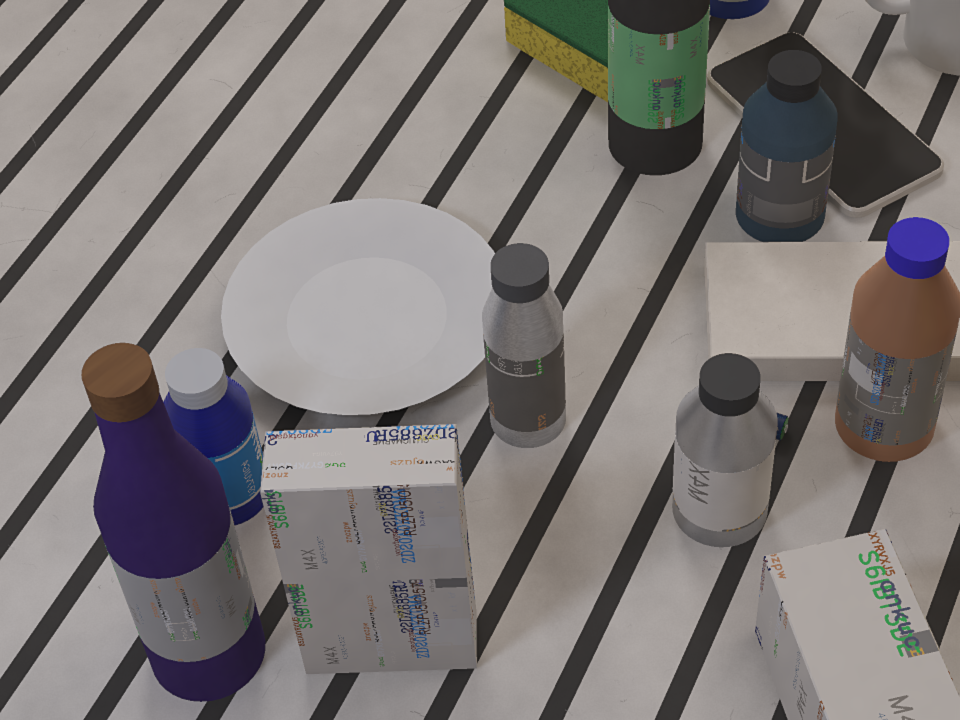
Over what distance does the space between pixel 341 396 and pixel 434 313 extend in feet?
0.278

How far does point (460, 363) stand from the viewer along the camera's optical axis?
1.058m

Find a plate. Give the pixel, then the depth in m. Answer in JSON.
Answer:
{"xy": [360, 306], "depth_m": 1.104}

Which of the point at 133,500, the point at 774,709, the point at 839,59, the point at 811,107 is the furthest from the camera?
the point at 839,59

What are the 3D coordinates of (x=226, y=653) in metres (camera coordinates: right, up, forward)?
(-0.125, -0.145, 0.920)

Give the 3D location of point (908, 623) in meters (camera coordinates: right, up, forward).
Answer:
(0.200, -0.123, 0.870)

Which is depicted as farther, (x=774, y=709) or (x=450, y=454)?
(x=774, y=709)

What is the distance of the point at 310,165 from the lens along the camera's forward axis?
1.188 m

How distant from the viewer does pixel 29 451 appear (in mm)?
1054

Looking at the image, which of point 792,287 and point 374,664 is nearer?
point 374,664

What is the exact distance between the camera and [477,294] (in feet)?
3.589

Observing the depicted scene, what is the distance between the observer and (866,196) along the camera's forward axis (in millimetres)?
1133

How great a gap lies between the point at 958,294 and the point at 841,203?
0.196 metres

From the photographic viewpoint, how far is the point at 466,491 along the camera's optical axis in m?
1.019

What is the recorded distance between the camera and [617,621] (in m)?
0.962

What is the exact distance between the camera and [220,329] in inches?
43.47

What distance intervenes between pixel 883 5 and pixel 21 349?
589mm

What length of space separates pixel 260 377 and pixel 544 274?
200mm
